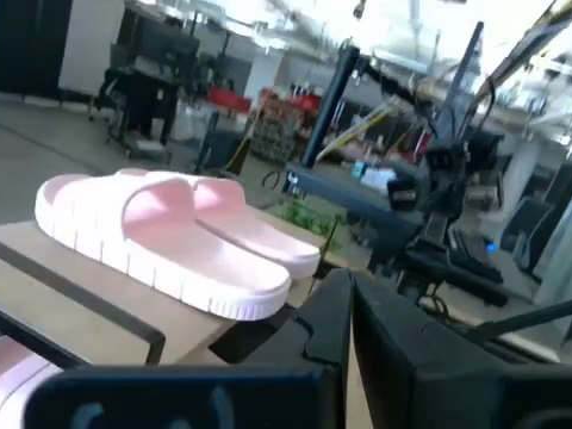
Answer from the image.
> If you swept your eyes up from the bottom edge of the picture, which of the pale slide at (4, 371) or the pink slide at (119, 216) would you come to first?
The pale slide
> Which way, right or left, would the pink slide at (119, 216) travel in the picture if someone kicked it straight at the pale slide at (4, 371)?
Left
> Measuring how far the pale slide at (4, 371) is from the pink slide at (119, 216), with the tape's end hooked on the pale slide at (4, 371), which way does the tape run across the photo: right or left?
Right
